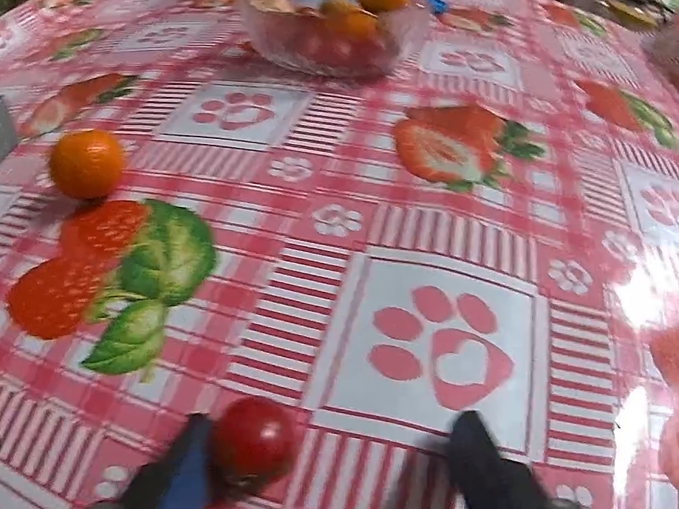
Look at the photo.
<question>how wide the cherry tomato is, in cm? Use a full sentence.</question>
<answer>To grasp the cherry tomato, the gripper must open about 2.3 centimetres.</answer>
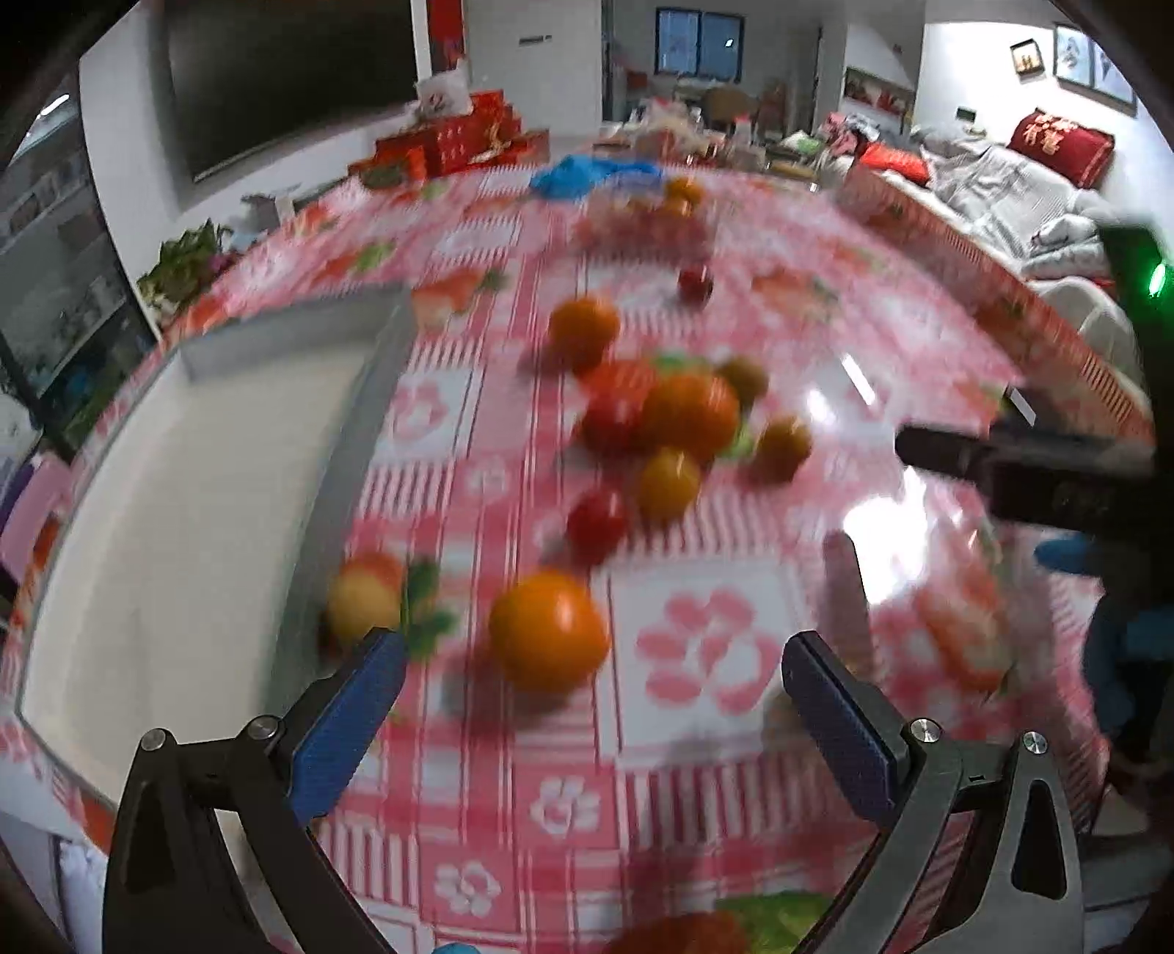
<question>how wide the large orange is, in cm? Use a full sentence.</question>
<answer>To grasp the large orange, the gripper must open about 3.3 centimetres.</answer>
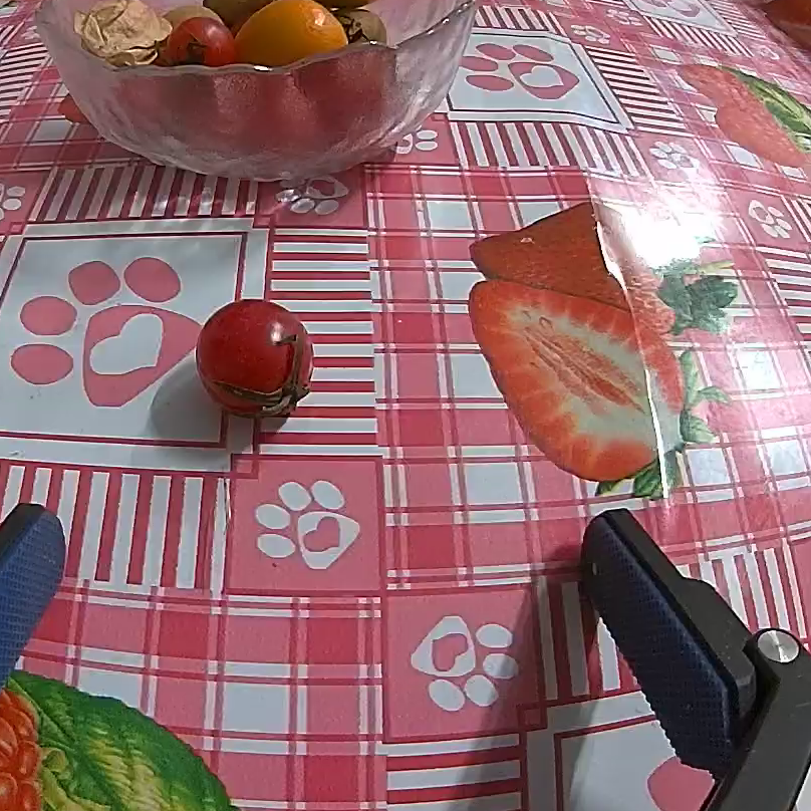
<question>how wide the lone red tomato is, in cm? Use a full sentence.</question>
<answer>To grasp the lone red tomato, the gripper must open about 2.3 centimetres.</answer>
